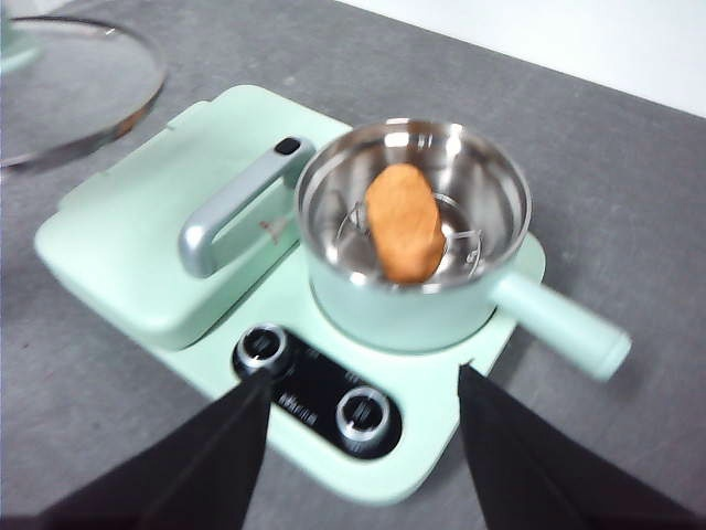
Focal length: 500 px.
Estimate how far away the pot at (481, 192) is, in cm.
34.5
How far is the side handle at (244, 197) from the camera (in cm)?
38.0
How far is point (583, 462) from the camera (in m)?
0.078
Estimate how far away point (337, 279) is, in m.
0.305
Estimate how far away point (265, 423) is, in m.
0.116
